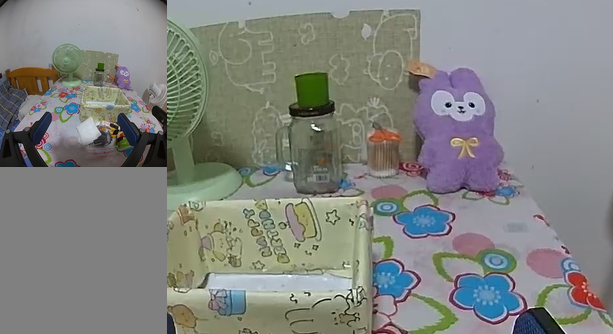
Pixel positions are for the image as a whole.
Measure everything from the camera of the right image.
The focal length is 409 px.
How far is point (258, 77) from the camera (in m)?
0.72
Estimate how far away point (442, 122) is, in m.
0.62
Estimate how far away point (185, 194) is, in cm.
64.6
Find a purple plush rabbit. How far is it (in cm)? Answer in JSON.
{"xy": [459, 132], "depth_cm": 61.2}
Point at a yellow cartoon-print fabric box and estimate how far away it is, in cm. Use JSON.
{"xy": [274, 271], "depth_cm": 42.7}
